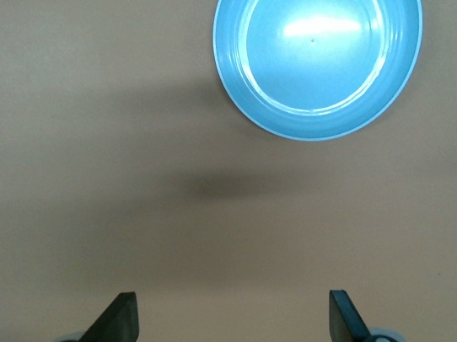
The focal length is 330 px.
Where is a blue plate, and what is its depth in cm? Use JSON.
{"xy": [318, 49], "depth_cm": 32.9}
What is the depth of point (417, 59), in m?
0.329
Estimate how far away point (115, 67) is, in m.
0.359
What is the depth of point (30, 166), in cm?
41.0
